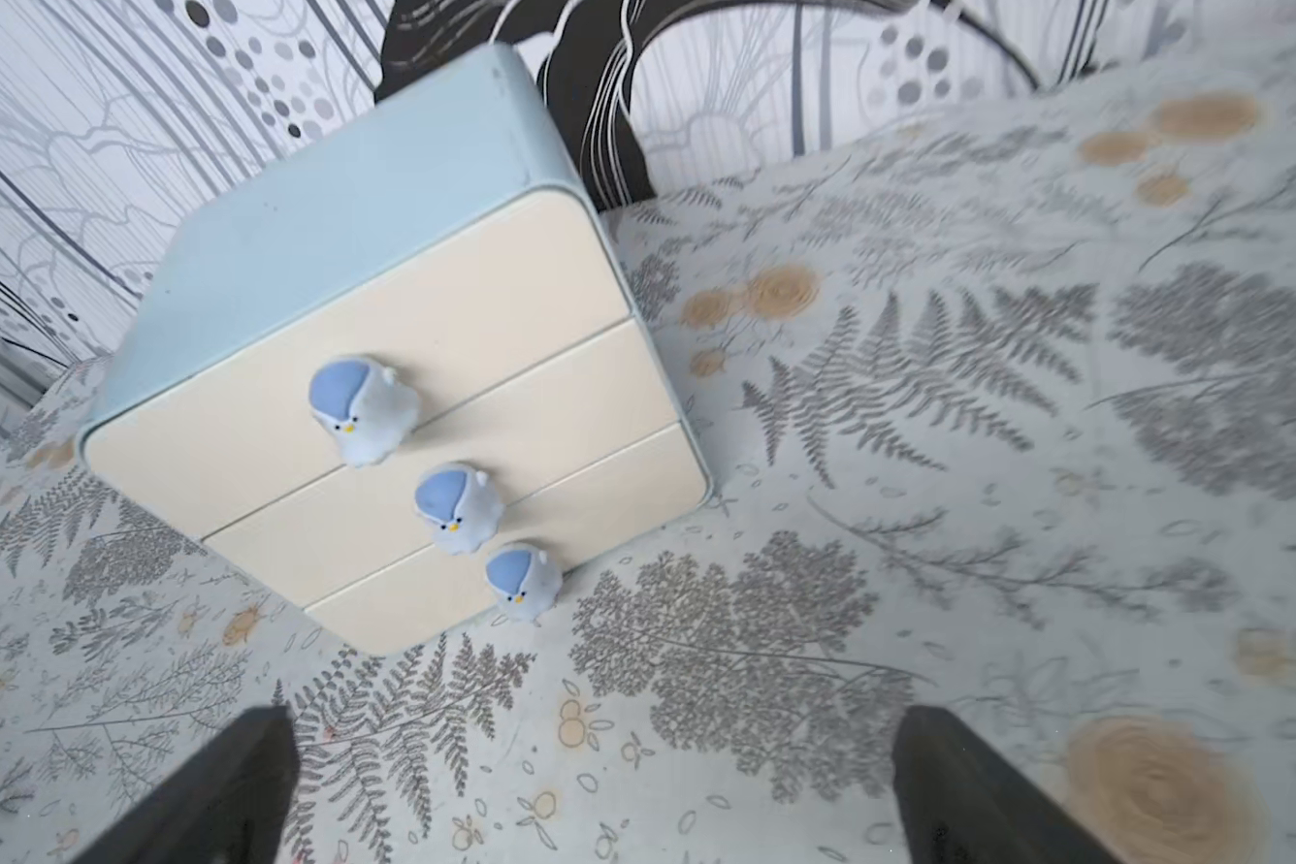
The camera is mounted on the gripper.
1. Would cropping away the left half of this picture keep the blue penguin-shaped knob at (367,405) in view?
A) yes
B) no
B
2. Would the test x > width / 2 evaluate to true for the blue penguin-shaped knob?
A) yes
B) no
B
